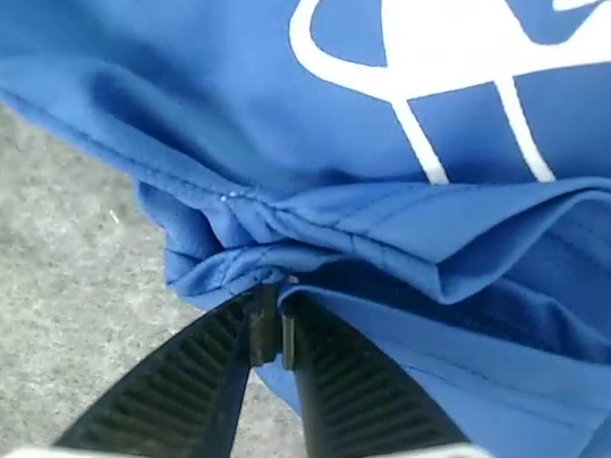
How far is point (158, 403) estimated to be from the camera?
9.0 centimetres

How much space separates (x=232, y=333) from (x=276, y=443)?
0.258 feet

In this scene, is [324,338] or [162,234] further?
[162,234]

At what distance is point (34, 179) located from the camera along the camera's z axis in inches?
5.05

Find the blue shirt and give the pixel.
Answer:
(415,116)

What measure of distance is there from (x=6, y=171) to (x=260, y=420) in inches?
4.09

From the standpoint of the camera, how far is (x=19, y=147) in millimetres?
124

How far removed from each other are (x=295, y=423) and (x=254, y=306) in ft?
0.21

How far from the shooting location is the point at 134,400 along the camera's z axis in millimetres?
90

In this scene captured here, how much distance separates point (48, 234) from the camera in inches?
5.36

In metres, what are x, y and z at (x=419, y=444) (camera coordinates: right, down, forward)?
(0.018, 0.034, 0.081)

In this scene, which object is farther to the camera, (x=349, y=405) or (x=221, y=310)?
(x=221, y=310)

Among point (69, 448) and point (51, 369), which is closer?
point (69, 448)

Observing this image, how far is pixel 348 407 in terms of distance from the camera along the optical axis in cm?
9.1

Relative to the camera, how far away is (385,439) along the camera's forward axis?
8.4cm

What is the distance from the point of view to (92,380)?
0.16 metres

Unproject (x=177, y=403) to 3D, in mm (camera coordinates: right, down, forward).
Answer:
(-22, 31, 91)

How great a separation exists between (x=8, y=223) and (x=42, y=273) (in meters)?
0.02
